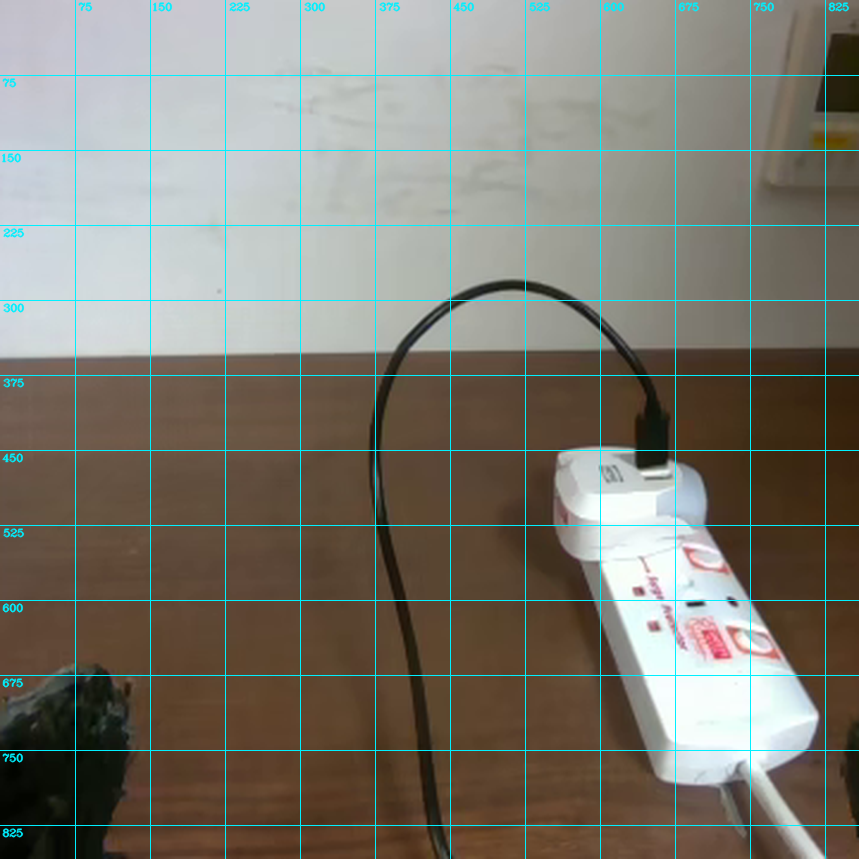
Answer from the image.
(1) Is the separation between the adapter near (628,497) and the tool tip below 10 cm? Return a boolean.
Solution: false
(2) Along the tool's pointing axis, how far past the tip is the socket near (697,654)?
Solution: 17.2 cm
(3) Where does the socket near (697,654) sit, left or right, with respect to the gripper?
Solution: right
